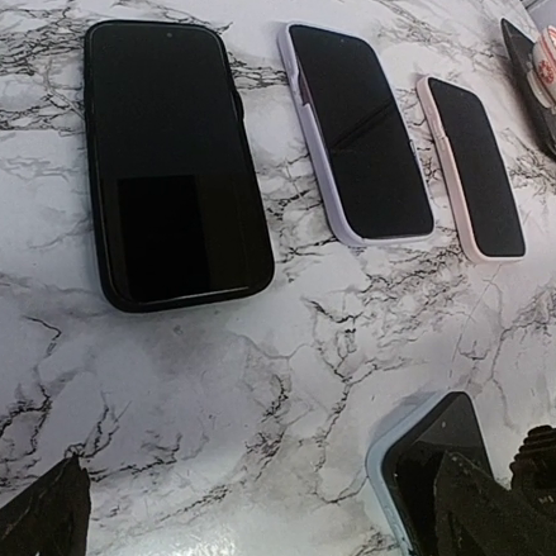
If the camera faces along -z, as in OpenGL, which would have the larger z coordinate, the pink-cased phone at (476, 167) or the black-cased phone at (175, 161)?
the black-cased phone
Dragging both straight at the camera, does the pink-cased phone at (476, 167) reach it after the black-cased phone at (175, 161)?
yes
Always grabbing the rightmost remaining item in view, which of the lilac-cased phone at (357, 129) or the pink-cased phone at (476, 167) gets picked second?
the lilac-cased phone
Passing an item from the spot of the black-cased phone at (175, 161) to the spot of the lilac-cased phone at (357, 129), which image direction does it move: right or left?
right
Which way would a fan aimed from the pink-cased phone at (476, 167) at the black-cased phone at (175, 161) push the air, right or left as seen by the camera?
left
